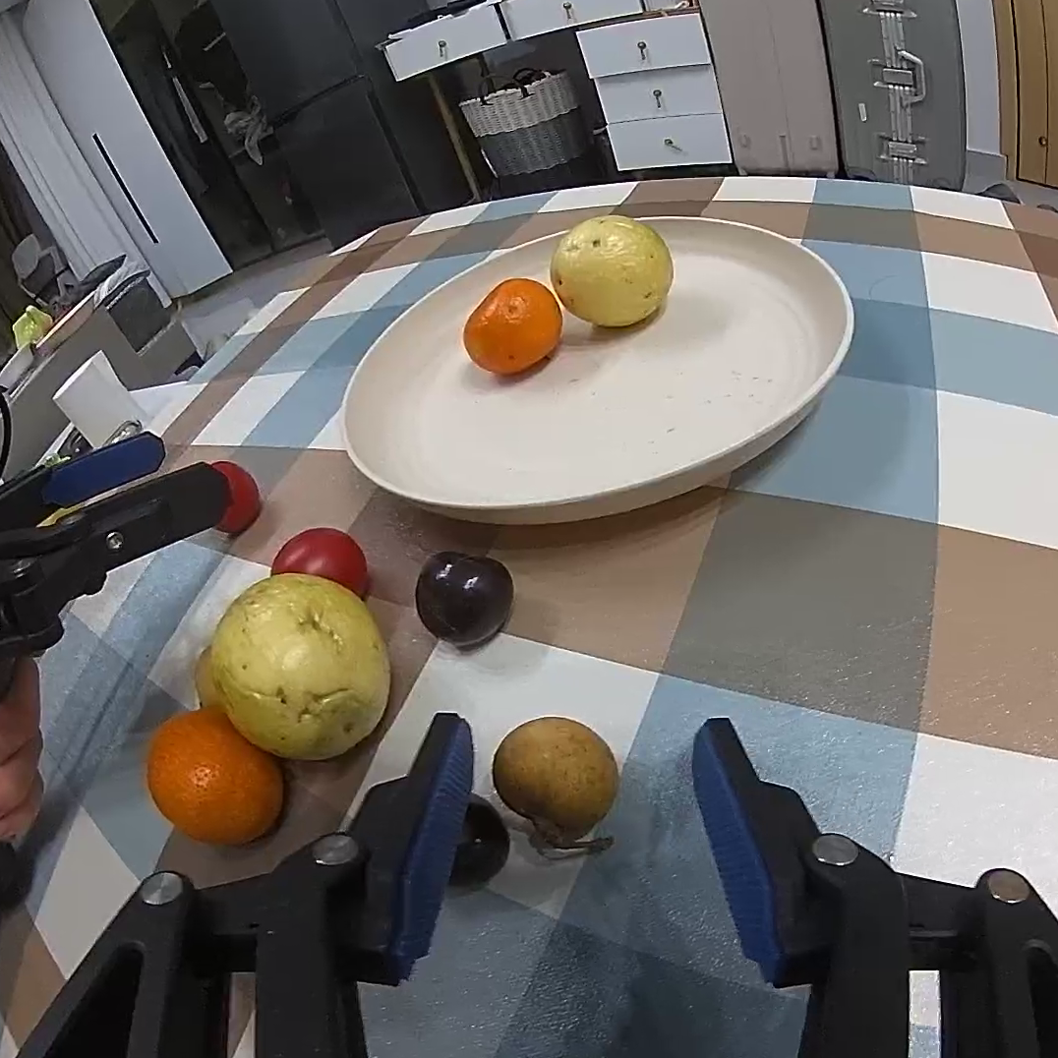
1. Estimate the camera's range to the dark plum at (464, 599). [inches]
6.4 inches
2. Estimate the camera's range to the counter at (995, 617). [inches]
5.4 inches
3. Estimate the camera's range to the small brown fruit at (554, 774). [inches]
4.8 inches
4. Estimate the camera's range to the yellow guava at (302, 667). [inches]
5.3 inches
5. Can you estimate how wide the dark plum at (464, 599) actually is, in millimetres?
28 millimetres
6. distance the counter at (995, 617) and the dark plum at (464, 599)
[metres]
0.148 metres
